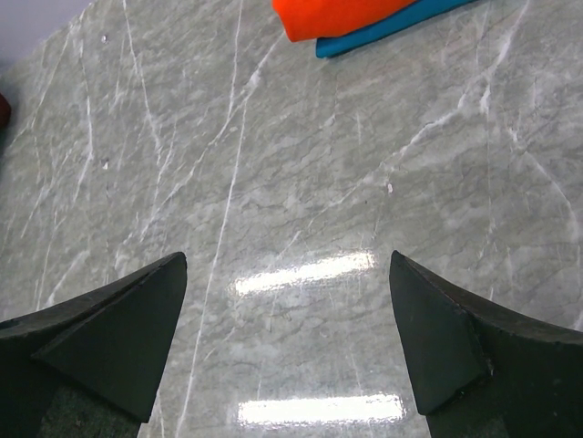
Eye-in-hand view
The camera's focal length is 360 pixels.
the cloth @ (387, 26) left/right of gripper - right
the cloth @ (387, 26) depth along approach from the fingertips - 22.4 cm
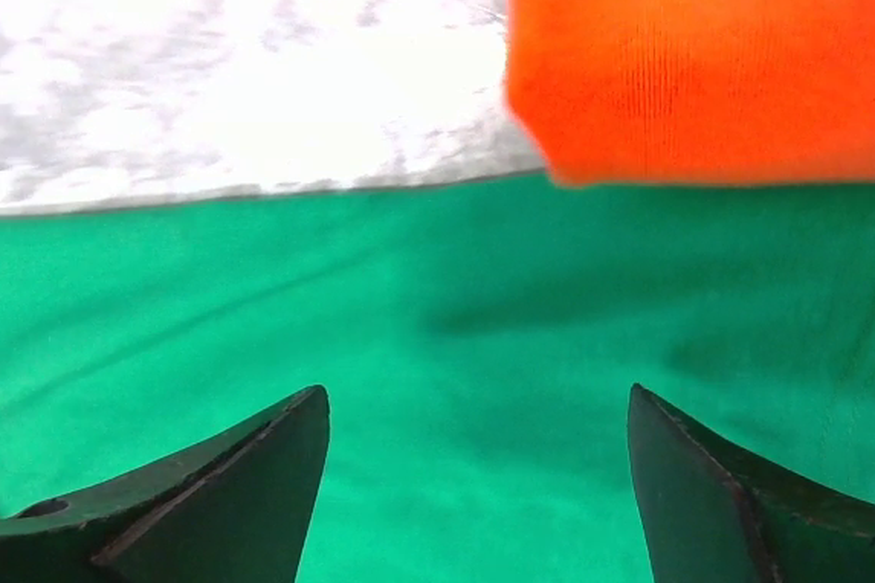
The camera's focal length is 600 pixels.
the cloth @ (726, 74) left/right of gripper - right
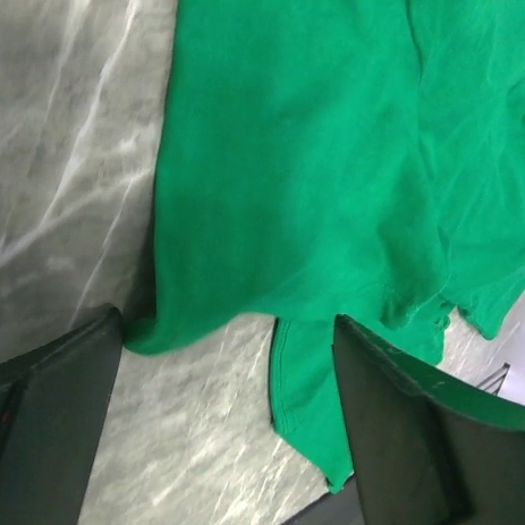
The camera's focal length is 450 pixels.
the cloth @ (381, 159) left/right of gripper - right
